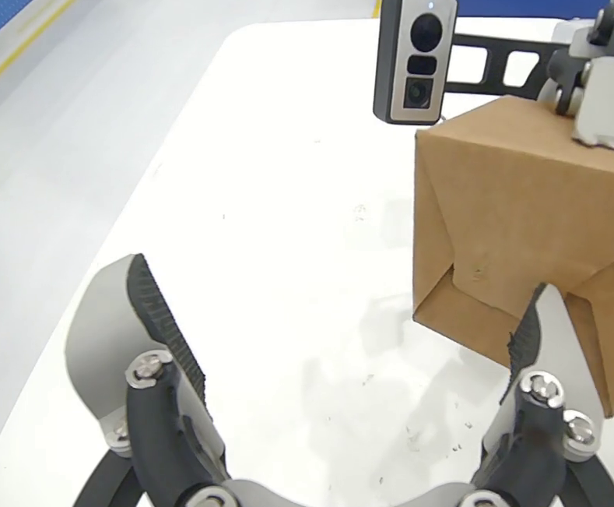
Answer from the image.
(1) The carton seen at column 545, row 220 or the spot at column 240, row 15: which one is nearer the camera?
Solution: the carton seen at column 545, row 220
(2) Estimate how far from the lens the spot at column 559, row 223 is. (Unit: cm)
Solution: about 11.3 centimeters
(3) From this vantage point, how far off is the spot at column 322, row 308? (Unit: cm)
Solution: about 37.5 centimeters
